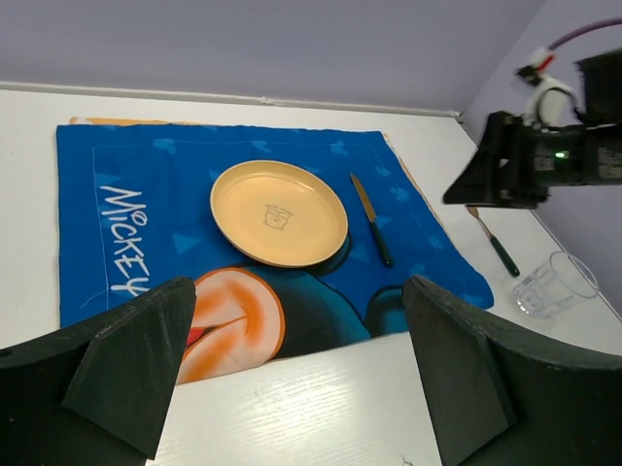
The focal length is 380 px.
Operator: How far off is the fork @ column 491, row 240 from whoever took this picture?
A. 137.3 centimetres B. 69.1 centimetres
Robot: B. 69.1 centimetres
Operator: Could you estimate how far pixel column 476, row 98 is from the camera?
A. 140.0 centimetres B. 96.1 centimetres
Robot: B. 96.1 centimetres
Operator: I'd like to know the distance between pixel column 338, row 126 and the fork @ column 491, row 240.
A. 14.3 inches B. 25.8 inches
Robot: A. 14.3 inches
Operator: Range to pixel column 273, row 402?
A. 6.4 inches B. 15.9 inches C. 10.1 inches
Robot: B. 15.9 inches
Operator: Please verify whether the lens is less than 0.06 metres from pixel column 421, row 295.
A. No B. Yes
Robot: A. No
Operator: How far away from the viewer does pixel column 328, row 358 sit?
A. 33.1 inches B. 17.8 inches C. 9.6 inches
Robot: B. 17.8 inches
